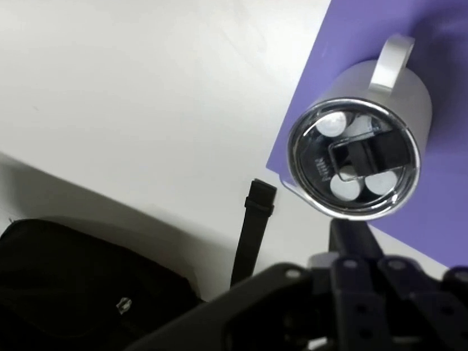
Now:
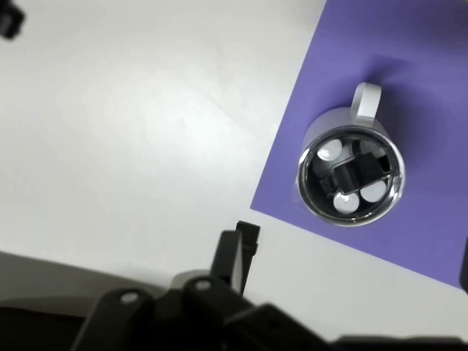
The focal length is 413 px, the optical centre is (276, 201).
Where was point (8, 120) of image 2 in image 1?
[38, 47]
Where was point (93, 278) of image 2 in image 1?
[121, 211]
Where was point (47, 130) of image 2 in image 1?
[72, 61]
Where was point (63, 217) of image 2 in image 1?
[93, 149]
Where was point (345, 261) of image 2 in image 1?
hidden
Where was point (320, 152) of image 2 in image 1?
[319, 126]
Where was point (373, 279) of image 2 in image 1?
hidden
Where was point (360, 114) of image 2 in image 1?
[373, 81]
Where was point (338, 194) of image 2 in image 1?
[336, 178]
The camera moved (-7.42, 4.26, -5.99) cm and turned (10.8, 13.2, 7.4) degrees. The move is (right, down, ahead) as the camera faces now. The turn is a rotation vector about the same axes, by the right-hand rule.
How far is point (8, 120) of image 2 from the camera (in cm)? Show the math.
Same point in image 1: (38, 47)
Lens distortion: small
With the camera's turn undone = (38, 47) rotated by (-10.8, -13.2, -7.4) degrees = (-111, 153)
Parallax in x = -111 - 8 = -119 px
Pixels from centre = -111 - 276 = -387 px
Depth = (focal length · move right - pixels from centre · move ahead) / parallax = (413 · (-7.42) - (-387) · (-5.99)) / (-119) = (-3064.46 - 2318.13) / (-119) = -5382.59 / (-119) = 45.2 cm
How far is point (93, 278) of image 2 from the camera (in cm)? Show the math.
Same point in image 1: (121, 211)
Lens distortion: small
With the camera's turn undone = (121, 211) rotated by (-10.8, -13.2, -7.4) degrees = (2, 327)
Parallax in x = 2 - 93 = -91 px
Pixels from centre = 2 - 276 = -274 px
Depth = (focal length · move right - pixels from centre · move ahead) / parallax = (413 · (-7.42) - (-274) · (-5.99)) / (-91) = (-3064.46 - 1641.26) / (-91) = -4705.72 / (-91) = 51.7 cm
